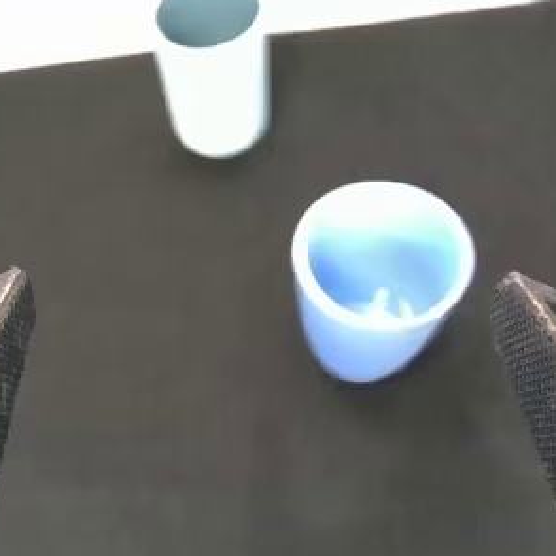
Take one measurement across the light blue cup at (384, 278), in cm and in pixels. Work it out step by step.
Physical size ≈ 8.0 cm
Edge pixels: (295, 292), (473, 266)
Size in the image = sqrt((473 - 295)^2 + (292 - 266)^2) = 180 px
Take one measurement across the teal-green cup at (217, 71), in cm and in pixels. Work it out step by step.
Physical size ≈ 6.8 cm
Edge pixels: (159, 71), (267, 71)
Size in the image = 267 - 159 = 108 px
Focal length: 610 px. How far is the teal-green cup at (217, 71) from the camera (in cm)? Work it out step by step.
Depth = focal length * physical size / size in the image = 610 * 6.8 / 108 = 38.4 cm
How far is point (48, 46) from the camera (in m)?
0.496
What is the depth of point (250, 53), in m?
0.366
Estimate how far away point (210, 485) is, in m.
0.348
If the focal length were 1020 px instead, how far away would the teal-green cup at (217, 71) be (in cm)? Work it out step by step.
Depth = focal length * physical size / size in the image = 1020 * 6.8 / 108 = 64.2 cm
